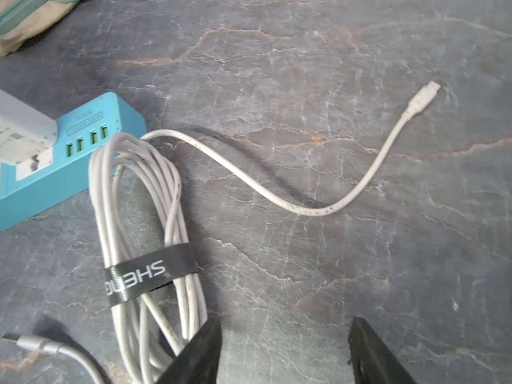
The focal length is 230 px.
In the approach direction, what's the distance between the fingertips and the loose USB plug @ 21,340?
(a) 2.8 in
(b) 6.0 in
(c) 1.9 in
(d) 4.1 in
(c)

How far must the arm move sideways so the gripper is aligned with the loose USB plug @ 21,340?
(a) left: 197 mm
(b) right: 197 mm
(a)

